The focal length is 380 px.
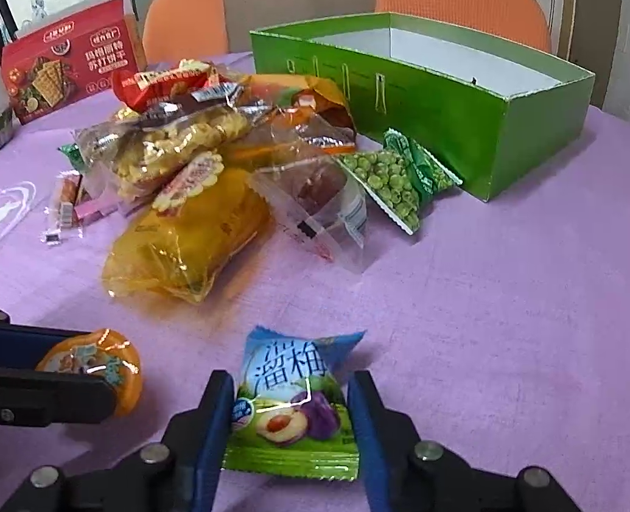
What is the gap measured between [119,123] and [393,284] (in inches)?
8.37

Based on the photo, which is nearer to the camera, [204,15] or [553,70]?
[553,70]

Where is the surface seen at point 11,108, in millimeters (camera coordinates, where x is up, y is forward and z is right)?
(252, 416, -474)

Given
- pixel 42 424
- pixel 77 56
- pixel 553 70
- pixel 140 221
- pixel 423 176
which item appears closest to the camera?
pixel 42 424

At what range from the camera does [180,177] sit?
16.9cm

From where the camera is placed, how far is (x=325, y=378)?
0.110 meters

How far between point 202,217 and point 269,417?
0.089 m

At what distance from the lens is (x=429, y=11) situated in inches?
23.09

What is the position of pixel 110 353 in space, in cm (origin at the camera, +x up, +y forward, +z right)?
(-3.4, 11.7, -7.4)

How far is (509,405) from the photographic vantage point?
12.4 cm

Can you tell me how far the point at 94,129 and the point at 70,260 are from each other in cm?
10.1

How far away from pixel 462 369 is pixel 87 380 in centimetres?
13.9

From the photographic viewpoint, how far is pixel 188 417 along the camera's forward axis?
0.286ft

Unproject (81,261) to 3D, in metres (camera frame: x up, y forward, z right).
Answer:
(-0.001, 0.198, -0.142)

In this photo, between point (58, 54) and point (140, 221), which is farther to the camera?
point (58, 54)

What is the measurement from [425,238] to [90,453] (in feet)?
0.622

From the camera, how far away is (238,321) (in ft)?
0.530

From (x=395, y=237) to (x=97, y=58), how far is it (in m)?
0.548

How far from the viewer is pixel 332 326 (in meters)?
0.157

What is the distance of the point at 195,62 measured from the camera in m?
0.260

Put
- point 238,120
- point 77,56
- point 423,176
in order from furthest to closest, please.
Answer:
point 77,56 > point 423,176 > point 238,120

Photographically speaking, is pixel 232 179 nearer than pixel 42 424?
No

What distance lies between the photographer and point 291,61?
0.303 meters
